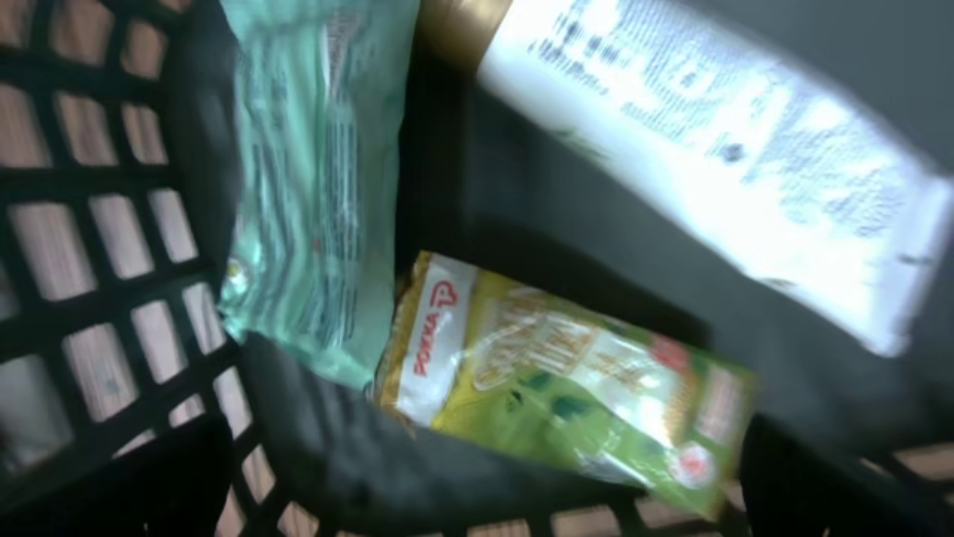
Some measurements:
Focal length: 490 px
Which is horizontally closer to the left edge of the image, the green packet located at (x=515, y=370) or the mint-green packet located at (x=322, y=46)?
the mint-green packet

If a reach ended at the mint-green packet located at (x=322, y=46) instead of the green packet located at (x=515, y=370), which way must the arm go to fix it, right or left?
right

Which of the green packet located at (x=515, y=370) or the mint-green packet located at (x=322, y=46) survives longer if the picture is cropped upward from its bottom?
the mint-green packet

